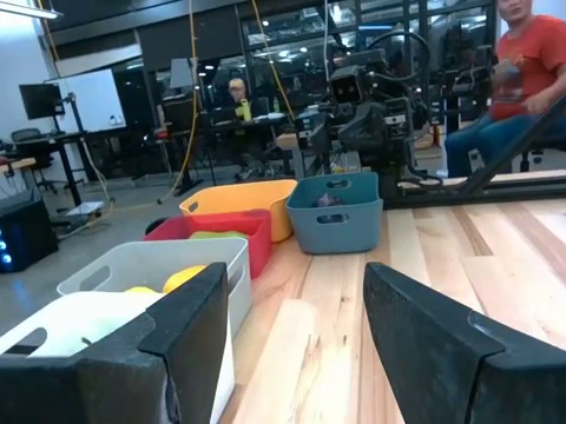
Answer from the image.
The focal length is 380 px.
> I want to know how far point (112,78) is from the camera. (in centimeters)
384.6cm.
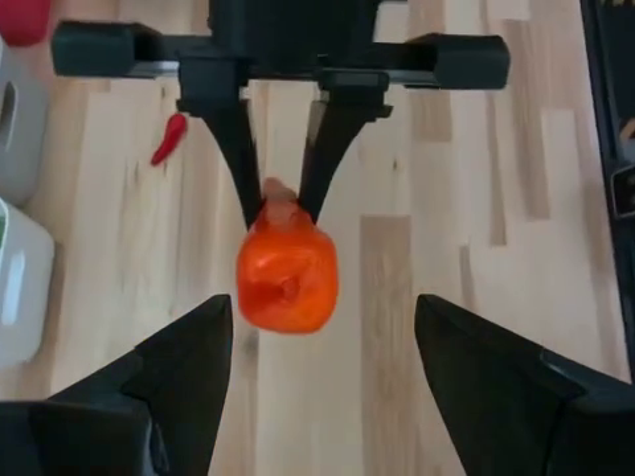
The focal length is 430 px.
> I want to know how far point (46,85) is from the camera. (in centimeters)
39.8cm.
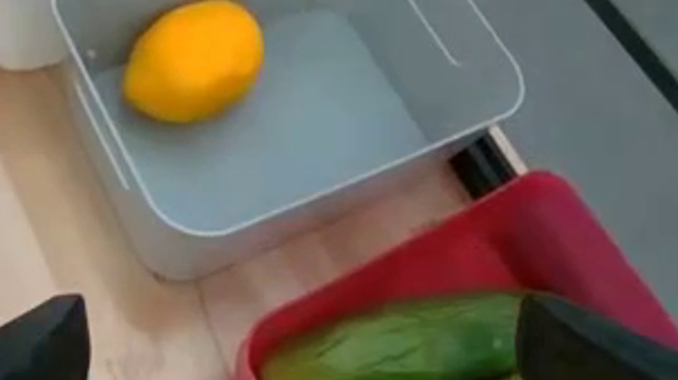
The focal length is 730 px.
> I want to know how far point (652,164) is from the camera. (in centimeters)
172.6cm.
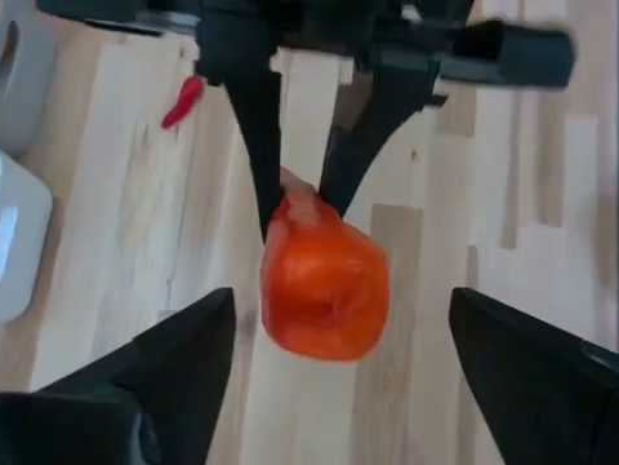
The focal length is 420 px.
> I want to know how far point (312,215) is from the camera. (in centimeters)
13.8cm.
